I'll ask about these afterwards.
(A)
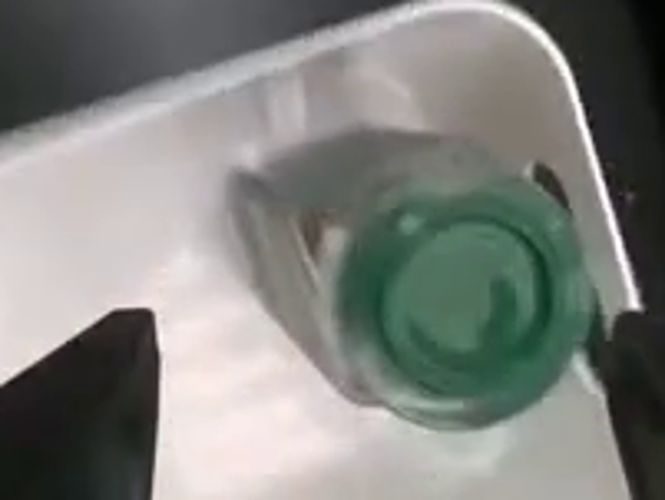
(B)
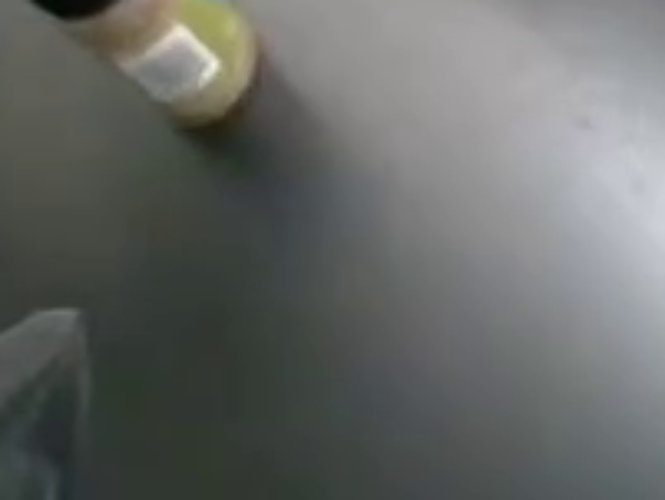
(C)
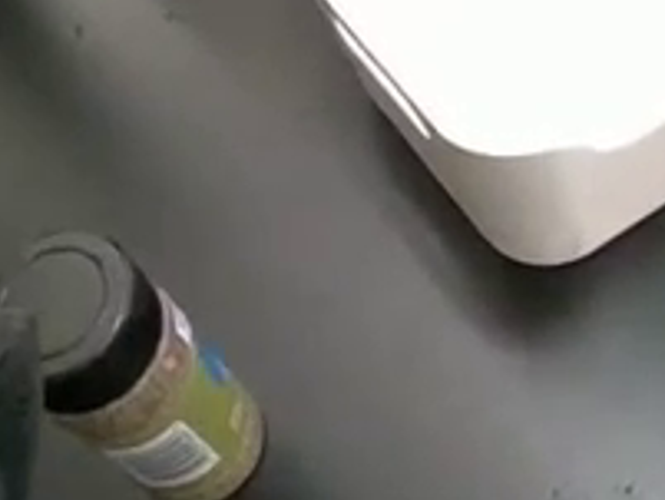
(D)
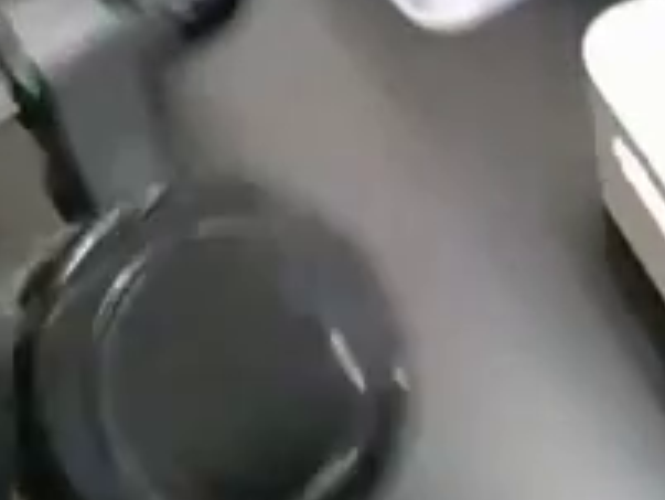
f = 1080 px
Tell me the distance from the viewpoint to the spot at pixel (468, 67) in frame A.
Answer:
Approximately 23.1 cm.
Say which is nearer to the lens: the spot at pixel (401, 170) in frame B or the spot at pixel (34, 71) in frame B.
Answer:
The spot at pixel (401, 170) in frame B is closer.
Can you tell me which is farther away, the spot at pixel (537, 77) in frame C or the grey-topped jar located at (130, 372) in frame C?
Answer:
the spot at pixel (537, 77) in frame C
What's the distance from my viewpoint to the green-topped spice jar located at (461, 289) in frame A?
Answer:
About 17.8 cm.
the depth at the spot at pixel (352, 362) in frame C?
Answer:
Somewhere near 36.3 cm.
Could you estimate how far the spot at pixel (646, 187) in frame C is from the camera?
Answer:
Approximately 33.5 cm.
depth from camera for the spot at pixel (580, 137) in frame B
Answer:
The spot at pixel (580, 137) in frame B sits about 34.5 cm away.
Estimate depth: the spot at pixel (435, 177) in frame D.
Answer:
47.5 cm from the camera.
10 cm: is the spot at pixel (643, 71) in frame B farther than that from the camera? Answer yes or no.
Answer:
Yes.
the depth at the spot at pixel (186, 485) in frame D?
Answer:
Its depth is about 11.0 cm.
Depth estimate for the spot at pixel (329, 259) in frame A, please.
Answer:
Around 19.0 cm.
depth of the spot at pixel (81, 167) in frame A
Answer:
Roughly 27.0 cm from the viewpoint.
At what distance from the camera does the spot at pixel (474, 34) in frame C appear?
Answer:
I'd estimate 40.3 cm.
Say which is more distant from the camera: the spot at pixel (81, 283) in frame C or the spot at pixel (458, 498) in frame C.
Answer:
The spot at pixel (458, 498) in frame C is farther.
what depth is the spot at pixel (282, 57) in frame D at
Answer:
Roughly 52.4 cm from the viewpoint.
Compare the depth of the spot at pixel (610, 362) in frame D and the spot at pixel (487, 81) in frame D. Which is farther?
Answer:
The spot at pixel (487, 81) in frame D, it's more distant.
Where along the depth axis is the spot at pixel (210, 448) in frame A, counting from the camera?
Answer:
I'd estimate 28.8 cm.
